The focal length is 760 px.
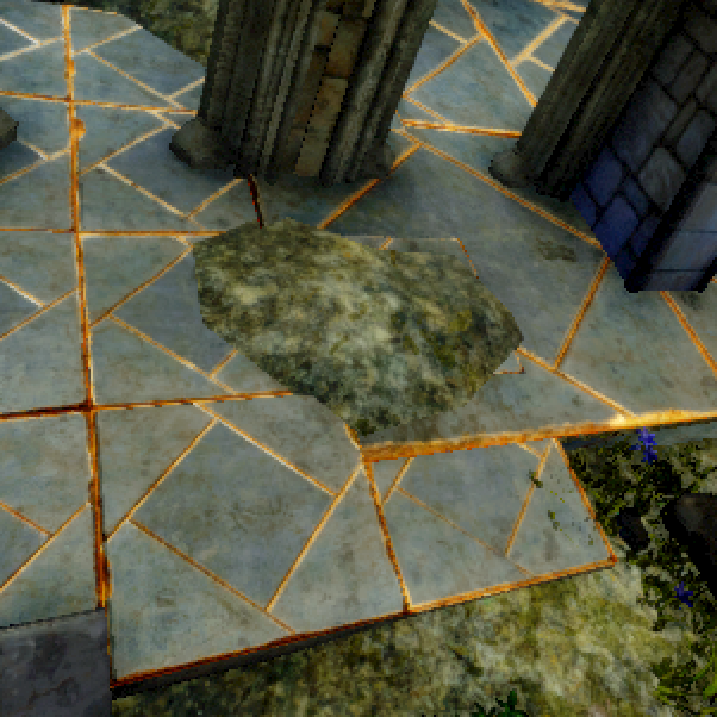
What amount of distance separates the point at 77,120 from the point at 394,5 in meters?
1.97

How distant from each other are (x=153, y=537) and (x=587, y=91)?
12.5 feet

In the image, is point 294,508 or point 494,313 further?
point 494,313

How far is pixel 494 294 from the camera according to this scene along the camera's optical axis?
4546mm

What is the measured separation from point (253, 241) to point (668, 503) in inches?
104

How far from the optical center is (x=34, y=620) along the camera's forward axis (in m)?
2.85

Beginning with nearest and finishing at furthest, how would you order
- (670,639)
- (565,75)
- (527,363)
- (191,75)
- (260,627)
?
(260,627), (670,639), (527,363), (565,75), (191,75)

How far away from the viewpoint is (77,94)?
4669 mm

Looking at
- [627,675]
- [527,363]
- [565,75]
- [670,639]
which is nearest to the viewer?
[627,675]

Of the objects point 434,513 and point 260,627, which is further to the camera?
point 434,513

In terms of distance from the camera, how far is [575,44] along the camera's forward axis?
4.59 metres

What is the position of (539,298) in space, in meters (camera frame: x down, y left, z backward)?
(-0.38, -1.14, -4.64)

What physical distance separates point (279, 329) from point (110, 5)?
3.07 m

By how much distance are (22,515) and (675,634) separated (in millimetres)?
2807

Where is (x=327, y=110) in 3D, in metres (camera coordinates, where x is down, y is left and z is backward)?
(-1.47, 0.17, -4.39)

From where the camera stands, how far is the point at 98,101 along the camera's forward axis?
15.4ft

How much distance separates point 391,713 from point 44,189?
3003mm

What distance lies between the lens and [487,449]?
12.5ft

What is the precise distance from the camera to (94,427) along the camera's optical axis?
3338 millimetres

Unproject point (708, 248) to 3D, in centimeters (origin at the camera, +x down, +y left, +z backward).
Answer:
(-76, -241, -491)

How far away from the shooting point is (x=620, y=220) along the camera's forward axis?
503cm

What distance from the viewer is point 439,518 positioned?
11.5 feet

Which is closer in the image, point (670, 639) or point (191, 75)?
point (670, 639)
